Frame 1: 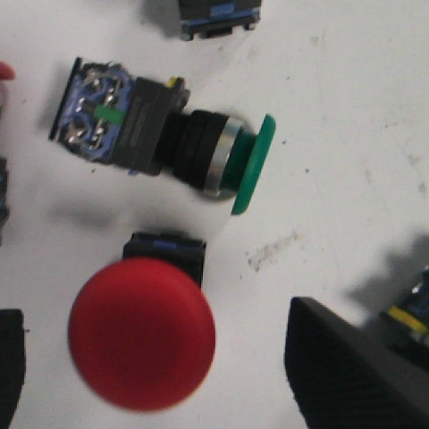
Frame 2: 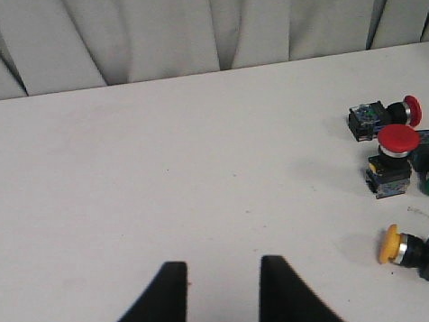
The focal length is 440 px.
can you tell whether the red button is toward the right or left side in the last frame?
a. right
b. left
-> a
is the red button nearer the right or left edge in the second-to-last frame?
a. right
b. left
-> b
